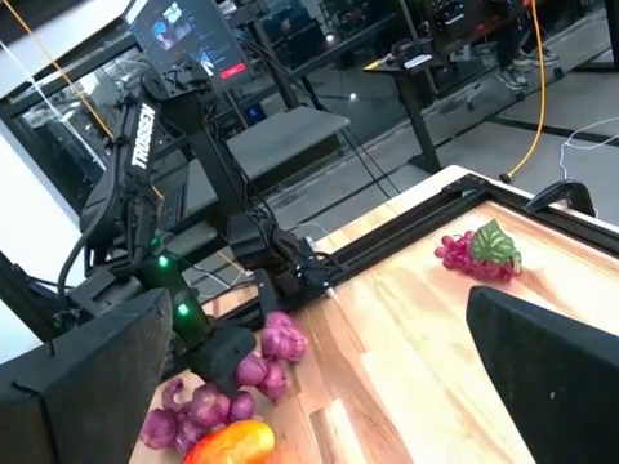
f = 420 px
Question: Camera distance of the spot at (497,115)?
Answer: 3.23 m

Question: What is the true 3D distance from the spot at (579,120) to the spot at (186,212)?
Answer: 2.56 m

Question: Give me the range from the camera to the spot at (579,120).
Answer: 2.62 m

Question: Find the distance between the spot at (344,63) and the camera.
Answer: 3.55 m

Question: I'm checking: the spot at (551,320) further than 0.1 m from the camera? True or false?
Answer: False

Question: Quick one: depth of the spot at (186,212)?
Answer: 1.14 m

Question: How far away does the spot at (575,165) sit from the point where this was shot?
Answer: 2.23 m

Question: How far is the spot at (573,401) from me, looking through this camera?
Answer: 0.08 m

